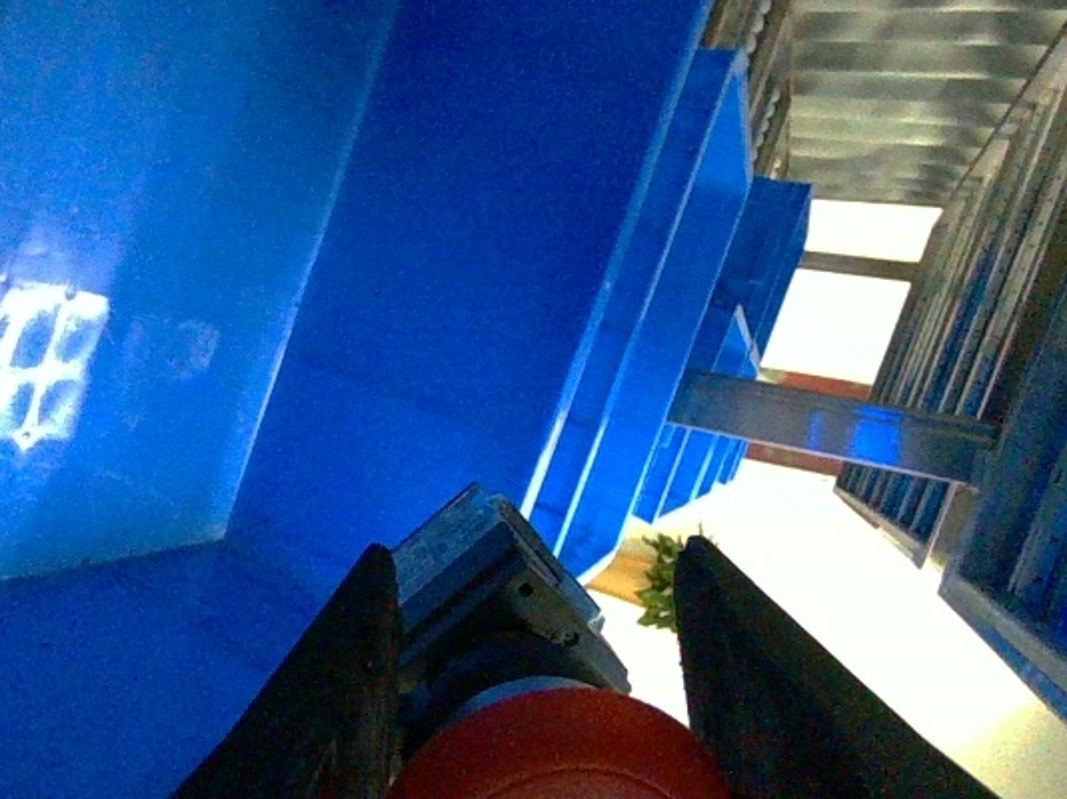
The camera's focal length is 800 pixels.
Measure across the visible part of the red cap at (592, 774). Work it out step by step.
True size ~ 3.1 cm
Endpoints: (402, 774), (718, 774)
Apparent size = 718 - 402 = 316 px
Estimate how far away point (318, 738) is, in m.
0.068
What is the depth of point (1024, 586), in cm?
70.6
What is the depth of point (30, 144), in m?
0.265
